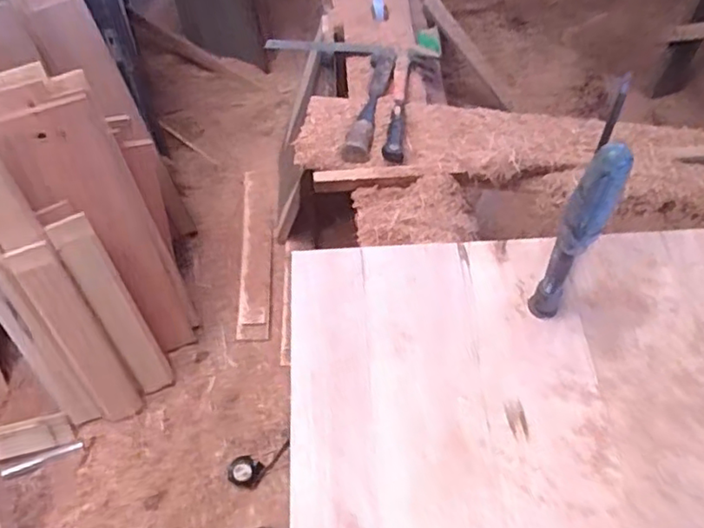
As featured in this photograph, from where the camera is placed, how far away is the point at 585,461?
1.827 feet

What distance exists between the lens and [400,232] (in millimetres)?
878

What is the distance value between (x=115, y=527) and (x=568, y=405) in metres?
1.16

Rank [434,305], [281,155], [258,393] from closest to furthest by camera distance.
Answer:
1. [434,305]
2. [258,393]
3. [281,155]

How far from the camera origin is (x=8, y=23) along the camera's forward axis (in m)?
1.32

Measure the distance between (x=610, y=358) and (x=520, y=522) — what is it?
0.617 feet

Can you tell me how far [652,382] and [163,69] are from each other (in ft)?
5.92

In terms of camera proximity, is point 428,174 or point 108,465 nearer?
point 428,174

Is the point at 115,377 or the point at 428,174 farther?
the point at 115,377

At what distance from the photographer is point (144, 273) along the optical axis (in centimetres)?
156.4

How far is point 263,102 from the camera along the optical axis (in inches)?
79.04

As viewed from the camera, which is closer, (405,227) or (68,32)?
(405,227)

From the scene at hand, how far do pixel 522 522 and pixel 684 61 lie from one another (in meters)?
1.94

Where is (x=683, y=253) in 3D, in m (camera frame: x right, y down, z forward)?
(0.369, -0.012, 0.695)

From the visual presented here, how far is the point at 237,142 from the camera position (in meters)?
1.97

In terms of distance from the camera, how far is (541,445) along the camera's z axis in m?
0.57

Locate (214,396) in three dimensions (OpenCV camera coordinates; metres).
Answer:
(-0.335, 0.323, 1.529)

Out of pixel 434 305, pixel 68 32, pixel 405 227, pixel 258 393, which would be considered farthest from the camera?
pixel 258 393

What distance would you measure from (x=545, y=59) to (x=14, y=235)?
1451mm

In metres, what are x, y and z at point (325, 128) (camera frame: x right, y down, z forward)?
(-0.043, -0.217, 1.005)

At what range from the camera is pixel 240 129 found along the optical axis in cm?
197.6

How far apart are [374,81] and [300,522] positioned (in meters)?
0.76

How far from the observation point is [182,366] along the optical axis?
156.4 cm
